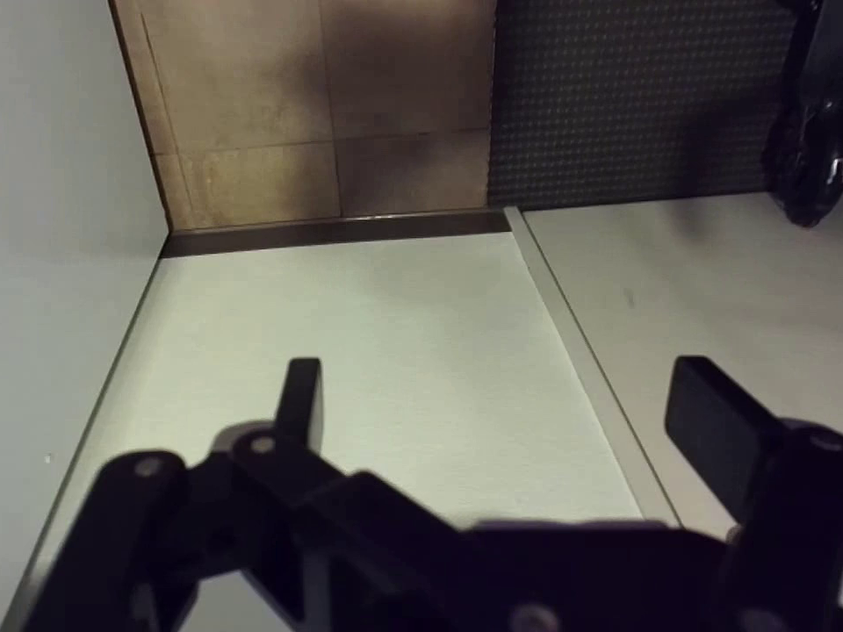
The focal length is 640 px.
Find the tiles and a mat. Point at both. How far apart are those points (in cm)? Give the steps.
Tiles: pixel (233, 78), depth ≈ 131.9 cm
Mat: pixel (630, 115), depth ≈ 142.9 cm
Offset in the image plane ≈ 85.5 cm
Depth offset = 142.9 − 131.9 = 11.0 cm
Straight-line distance = √(offset in the image plane² + depth offset²) = √(85.5² + 11.0²) = 86.2 cm
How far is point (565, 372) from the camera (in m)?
1.094
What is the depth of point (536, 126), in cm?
142.9
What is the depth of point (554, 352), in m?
1.136
